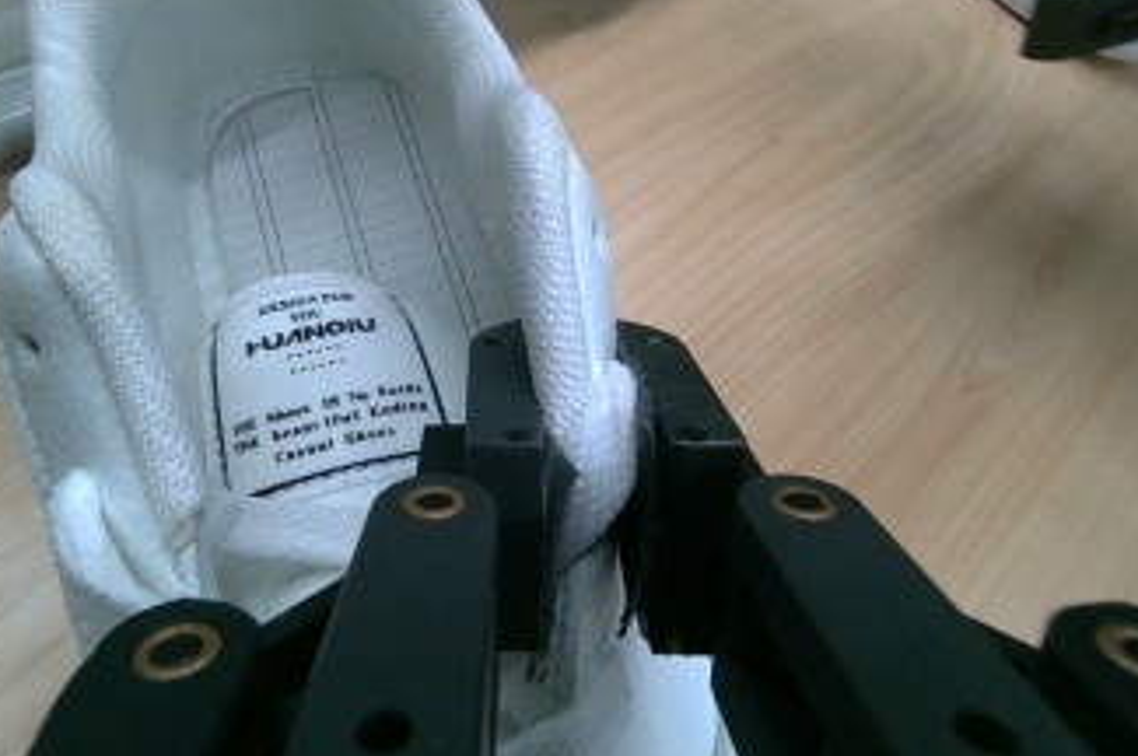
Is the printed insole label at <320, 390> over 5 centimetres wide?
Options: No | Yes
No
In the frame, which way do you look from the white sneaker at <306, 204> to find the printed insole label at <320, 390>: down or up?
Options: up | down
down
Toward which side of the image, left or right, must the white sneaker at <306, 204> move to be horizontally centred?
Options: right | left
right
Keeping the camera still, which direction would the printed insole label at <320, 390> have to move to be centred left-to-right in the image? Answer left or right.
Options: right | left
right
